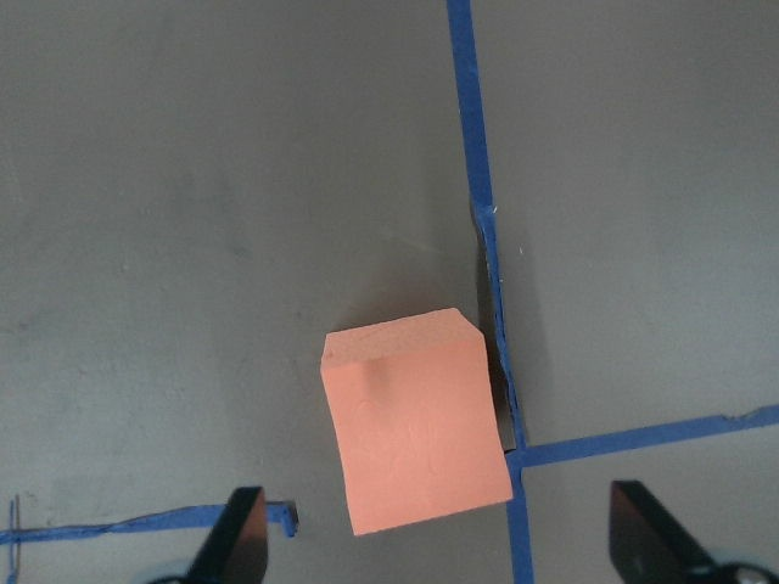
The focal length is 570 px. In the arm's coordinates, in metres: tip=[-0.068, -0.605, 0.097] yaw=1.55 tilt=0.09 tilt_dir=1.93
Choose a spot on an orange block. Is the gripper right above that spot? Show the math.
Orange block: pixel (407, 382)
Going straight down, the gripper lands at: (418, 452)
Gap right in the image ≈ -0.004 m
Gap up in the image ≈ 0.025 m
Image right, in the arm's axes = (cos(yaw), sin(yaw)) = (cos(1.55), sin(1.55)) = (0.021, 1.000)
Image up, in the arm's axes = (-sin(yaw), cos(yaw)) = (-1.000, 0.021)
Move = gap right × image right + gap up × image up = -0.004 × (0.021, 1.000) + 0.025 × (-1.000, 0.021) = (-0.025, -0.003) m
Goal = tip + move = (-0.068, -0.605) + (-0.025, -0.003) = (-0.093, -0.608) m
Length of the move = √((-0.025)² + (-0.003)²) = 0.025 m
Lined up (within 0.02 m)? 0.025 ≥ 0.02, so no
